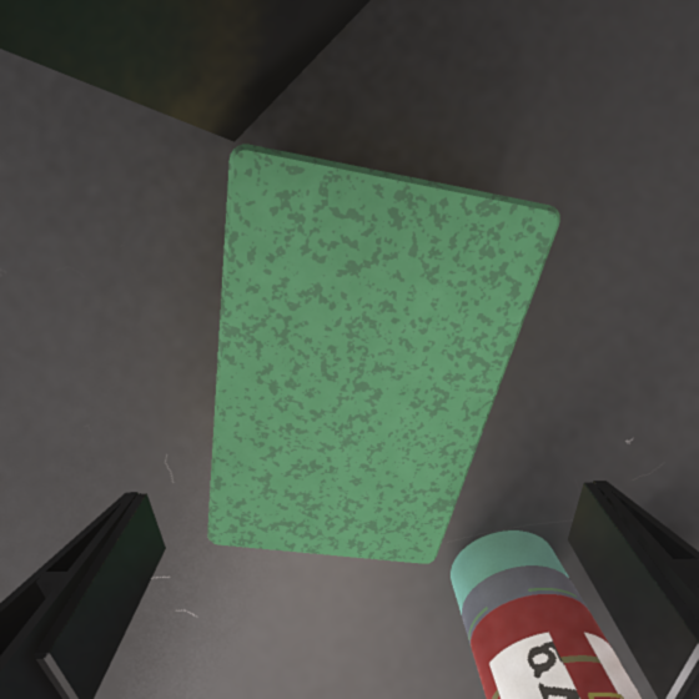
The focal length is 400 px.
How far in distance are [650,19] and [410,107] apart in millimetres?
57

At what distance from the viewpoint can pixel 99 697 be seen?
0.596 ft

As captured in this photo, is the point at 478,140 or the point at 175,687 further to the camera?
the point at 175,687

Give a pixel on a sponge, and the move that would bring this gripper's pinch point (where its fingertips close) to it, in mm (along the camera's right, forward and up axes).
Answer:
(360, 351), offset (-1, 1, 34)

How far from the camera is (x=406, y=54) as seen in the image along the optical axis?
0.091 m

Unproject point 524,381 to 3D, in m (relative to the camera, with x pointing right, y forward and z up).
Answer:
(0.056, 0.126, -0.010)

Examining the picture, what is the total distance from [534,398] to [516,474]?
1.22 inches

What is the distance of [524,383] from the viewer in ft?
0.414

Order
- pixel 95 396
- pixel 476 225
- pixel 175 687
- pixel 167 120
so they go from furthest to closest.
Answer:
pixel 175 687 → pixel 95 396 → pixel 167 120 → pixel 476 225

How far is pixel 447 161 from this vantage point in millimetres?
100

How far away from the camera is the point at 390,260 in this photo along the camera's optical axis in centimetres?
7.5

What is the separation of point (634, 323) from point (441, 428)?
0.248ft

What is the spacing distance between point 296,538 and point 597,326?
106 millimetres

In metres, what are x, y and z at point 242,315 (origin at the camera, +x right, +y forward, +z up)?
(-0.021, 0.078, 0.007)

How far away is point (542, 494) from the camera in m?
0.145

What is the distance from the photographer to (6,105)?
9.1 centimetres

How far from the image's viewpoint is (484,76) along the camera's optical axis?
0.305 feet
